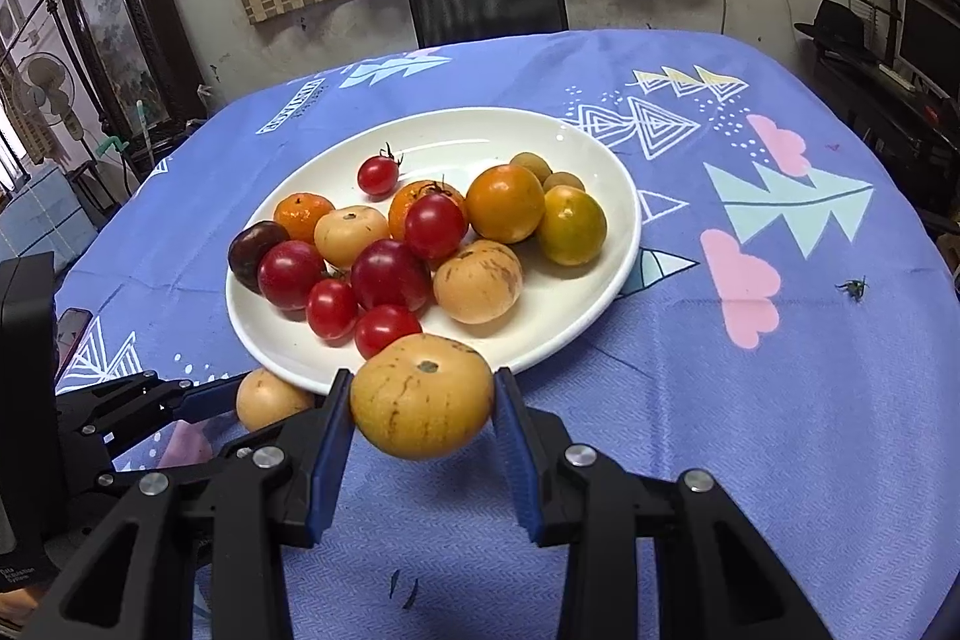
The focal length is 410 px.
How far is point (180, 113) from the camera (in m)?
1.311
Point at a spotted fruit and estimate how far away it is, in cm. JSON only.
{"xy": [423, 395], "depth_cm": 10.0}
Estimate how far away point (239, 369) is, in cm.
22.9
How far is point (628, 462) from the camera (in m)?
0.140
